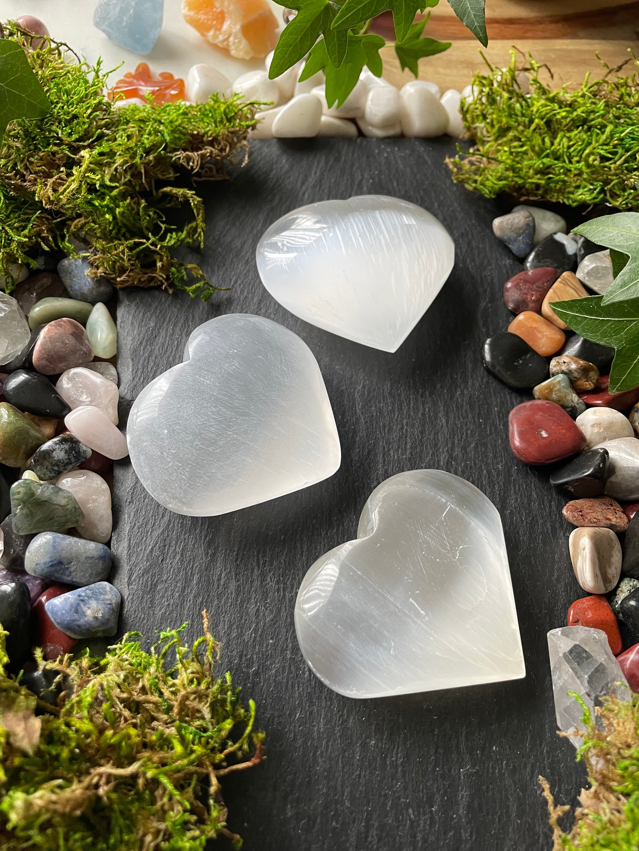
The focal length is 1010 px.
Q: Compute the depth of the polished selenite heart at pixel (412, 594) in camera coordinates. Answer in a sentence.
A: Relative to the camera, the polished selenite heart at pixel (412, 594) sits at a depth of 27.3 cm.
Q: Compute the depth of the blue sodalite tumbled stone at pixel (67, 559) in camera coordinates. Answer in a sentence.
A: Relative to the camera, the blue sodalite tumbled stone at pixel (67, 559) sits at a depth of 28.1 cm.
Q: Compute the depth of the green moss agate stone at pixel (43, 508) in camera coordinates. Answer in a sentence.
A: Relative to the camera, the green moss agate stone at pixel (43, 508) sits at a depth of 28.1 cm.
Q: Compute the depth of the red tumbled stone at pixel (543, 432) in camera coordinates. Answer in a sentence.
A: Relative to the camera, the red tumbled stone at pixel (543, 432) sits at a depth of 29.3 cm.
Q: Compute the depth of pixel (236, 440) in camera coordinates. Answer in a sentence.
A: Relative to the camera, pixel (236, 440) sits at a depth of 28.4 cm.
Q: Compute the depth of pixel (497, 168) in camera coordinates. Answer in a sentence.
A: Relative to the camera, pixel (497, 168) sits at a depth of 32.6 cm.
